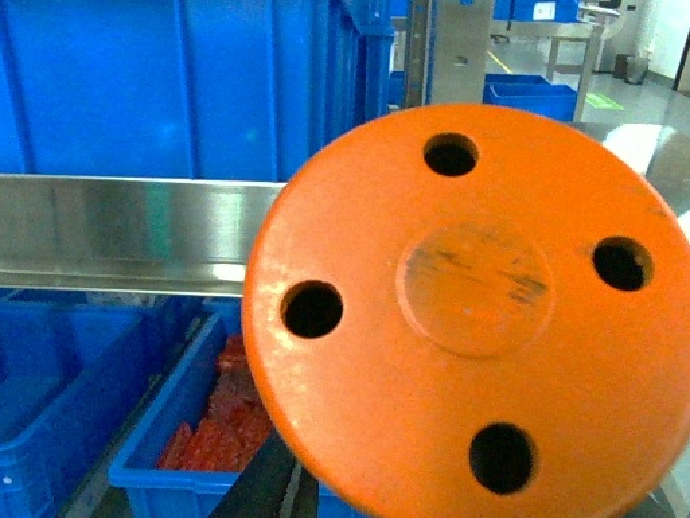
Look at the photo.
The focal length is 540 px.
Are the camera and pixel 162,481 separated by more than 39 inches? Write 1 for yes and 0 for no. 0
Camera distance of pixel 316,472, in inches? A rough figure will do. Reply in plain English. From the lens, pixel 316,472 is about 3 inches away.
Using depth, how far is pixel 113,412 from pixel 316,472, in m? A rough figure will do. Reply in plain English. A string stretched from pixel 113,412 to pixel 316,472 would measure 1.02 meters.
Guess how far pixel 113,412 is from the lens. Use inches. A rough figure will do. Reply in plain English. Pixel 113,412 is at a depth of 38 inches.
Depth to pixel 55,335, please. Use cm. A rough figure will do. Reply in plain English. The depth of pixel 55,335 is 110 centimeters.
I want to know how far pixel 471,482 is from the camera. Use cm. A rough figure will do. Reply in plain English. Seen from the camera, pixel 471,482 lies at a depth of 7 centimeters.
